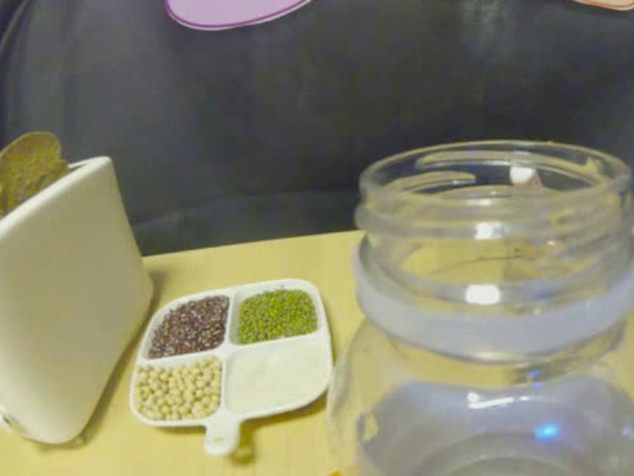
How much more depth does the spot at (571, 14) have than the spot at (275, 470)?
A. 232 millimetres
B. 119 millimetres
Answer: A. 232 millimetres
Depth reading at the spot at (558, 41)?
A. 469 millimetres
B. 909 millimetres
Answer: A. 469 millimetres
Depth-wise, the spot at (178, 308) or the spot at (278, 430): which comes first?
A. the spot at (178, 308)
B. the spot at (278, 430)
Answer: B. the spot at (278, 430)
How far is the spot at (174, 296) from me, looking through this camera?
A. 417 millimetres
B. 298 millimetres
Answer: A. 417 millimetres
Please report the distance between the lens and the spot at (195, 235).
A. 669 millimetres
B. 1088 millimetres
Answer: A. 669 millimetres
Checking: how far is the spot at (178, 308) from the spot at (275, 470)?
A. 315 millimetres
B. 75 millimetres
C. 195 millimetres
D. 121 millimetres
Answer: C. 195 millimetres
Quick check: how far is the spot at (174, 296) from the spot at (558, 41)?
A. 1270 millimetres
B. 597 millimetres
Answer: B. 597 millimetres
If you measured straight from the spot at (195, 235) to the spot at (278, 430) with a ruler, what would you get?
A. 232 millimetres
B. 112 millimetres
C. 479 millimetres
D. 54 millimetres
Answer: C. 479 millimetres
